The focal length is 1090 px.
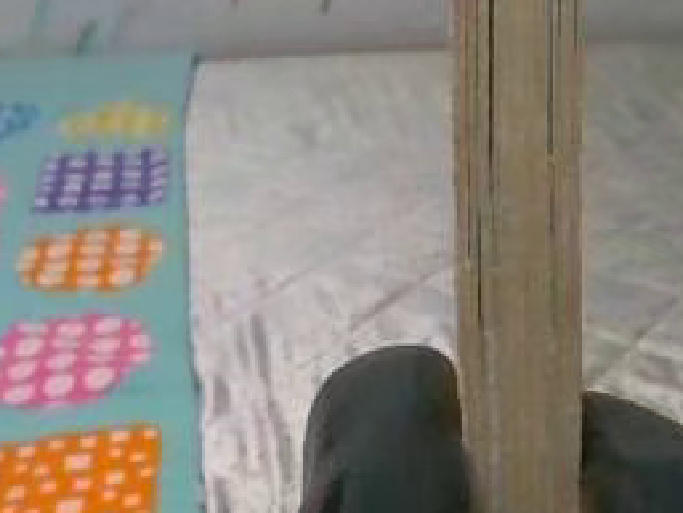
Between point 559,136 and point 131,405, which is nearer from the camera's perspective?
point 559,136

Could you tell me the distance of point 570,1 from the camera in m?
0.080

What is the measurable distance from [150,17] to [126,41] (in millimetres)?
45

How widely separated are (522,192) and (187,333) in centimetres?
77.7

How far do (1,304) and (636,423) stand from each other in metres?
0.860

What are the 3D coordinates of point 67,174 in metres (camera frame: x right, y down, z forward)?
(-0.270, -0.079, 1.113)

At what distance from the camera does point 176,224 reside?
3.312 feet

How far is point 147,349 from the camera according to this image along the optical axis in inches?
32.47

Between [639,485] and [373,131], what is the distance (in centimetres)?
115.3

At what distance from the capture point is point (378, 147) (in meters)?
1.167

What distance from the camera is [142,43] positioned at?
1460 mm

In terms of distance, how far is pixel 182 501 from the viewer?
663mm

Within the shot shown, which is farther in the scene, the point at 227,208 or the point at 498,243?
the point at 227,208

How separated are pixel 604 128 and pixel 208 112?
451 millimetres

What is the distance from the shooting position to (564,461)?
0.077 m

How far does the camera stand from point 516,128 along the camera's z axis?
0.080 metres

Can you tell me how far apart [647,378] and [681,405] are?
0.126 feet

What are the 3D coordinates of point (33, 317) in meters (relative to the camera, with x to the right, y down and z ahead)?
(-0.241, 0.050, 0.871)

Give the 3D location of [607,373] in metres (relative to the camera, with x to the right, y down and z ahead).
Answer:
(0.193, 0.085, 0.766)

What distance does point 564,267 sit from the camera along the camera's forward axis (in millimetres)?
79

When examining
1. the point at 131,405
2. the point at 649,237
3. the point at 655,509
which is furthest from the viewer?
the point at 649,237

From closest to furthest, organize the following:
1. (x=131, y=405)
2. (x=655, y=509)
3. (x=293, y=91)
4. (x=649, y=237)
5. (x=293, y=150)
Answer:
(x=655, y=509) → (x=131, y=405) → (x=649, y=237) → (x=293, y=150) → (x=293, y=91)

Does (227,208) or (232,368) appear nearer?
(232,368)
